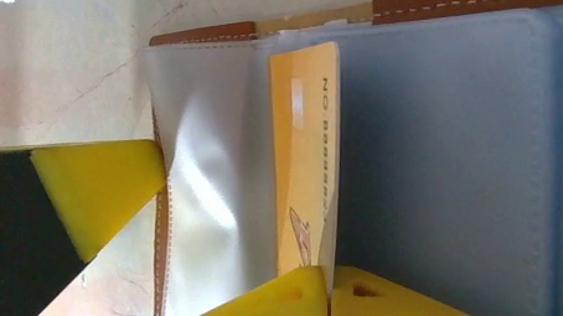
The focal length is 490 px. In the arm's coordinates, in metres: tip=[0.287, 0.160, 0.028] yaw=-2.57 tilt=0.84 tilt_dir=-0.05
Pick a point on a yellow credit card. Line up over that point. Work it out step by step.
Yellow credit card: pixel (305, 149)
Going straight down, the gripper lands at: (370, 277)
Offset right in the picture ≈ -0.008 m
Offset up in the picture ≈ 0.026 m
Picture right, in the arm's axes = (cos(yaw), sin(yaw)) = (cos(-2.57), sin(-2.57)) = (-0.841, -0.541)
Picture up, in the arm's axes = (-sin(yaw), cos(yaw)) = (0.541, -0.841)
Move = offset right × picture right + offset up × picture up = -0.008 × (-0.841, -0.541) + 0.026 × (0.541, -0.841) = (0.021, -0.018) m
Goal = tip + move = (0.287, 0.160) + (0.021, -0.018) = (0.308, 0.142) m
Distance to move = √(0.021² + (-0.018)²) = 0.028 m
Already lined up (within 0.02 m)? 0.028 ≥ 0.02, so no
